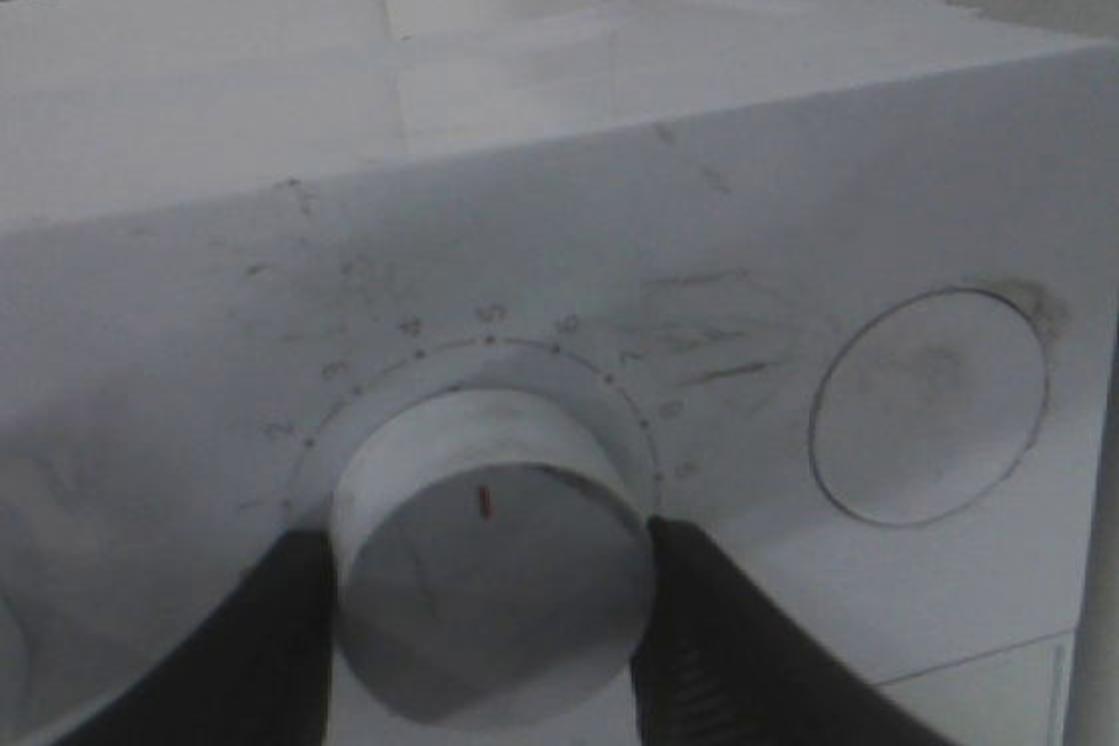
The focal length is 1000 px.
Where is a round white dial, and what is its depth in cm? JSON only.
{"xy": [500, 621], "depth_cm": 10.9}
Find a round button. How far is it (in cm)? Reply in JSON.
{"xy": [930, 405], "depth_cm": 13.6}
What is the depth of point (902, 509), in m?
0.141
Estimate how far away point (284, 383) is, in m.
0.114
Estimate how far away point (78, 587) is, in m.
0.117
